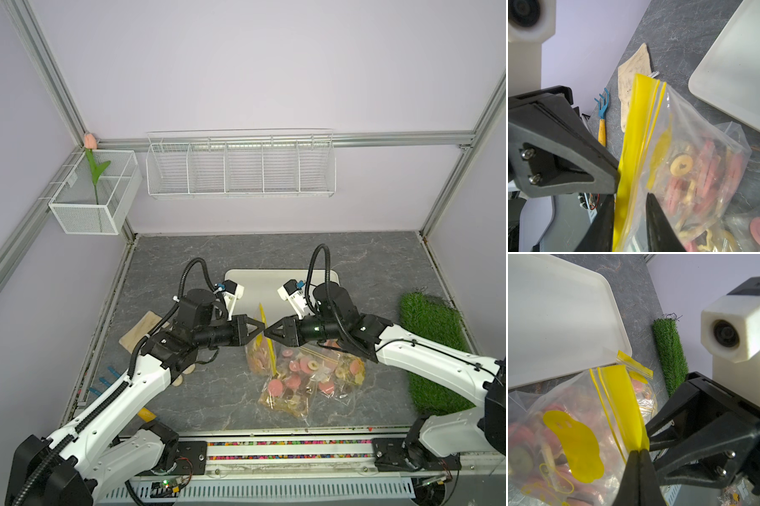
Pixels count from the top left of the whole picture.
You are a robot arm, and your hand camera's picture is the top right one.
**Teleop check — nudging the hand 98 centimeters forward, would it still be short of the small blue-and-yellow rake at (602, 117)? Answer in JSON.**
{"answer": false}

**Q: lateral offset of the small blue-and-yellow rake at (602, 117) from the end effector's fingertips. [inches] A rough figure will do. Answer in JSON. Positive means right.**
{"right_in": -4}

